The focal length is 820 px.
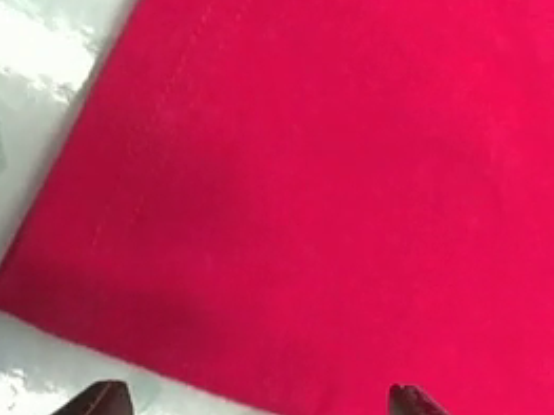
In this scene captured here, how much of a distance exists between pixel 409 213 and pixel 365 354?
3.9 centimetres

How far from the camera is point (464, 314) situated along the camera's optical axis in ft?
0.757

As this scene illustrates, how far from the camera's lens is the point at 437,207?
21.9 cm

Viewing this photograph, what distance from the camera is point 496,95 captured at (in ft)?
0.730

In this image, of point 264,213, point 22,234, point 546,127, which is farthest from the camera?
point 546,127

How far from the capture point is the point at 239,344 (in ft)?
0.648

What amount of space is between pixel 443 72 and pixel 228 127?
0.062m

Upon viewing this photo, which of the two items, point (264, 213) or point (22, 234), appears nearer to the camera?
point (22, 234)

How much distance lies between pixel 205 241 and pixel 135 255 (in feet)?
0.055

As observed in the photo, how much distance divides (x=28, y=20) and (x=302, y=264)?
0.084 m

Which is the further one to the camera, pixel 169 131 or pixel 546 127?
pixel 546 127

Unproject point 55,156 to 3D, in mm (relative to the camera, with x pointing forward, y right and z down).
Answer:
(171, -45, -10)

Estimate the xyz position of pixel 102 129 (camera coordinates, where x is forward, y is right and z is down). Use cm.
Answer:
(17.3, -3.6, -1.6)

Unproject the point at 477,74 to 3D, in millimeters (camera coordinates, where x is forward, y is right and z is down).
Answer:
(218, 53, -35)

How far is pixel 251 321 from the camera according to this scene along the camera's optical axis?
0.198m

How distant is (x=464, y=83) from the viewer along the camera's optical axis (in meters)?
0.217

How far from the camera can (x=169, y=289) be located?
186mm

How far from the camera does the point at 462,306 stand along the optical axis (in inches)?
9.05

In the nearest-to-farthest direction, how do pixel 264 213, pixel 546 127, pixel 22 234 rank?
1. pixel 22 234
2. pixel 264 213
3. pixel 546 127

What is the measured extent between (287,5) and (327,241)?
5.7 centimetres

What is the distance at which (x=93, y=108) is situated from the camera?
0.171 m
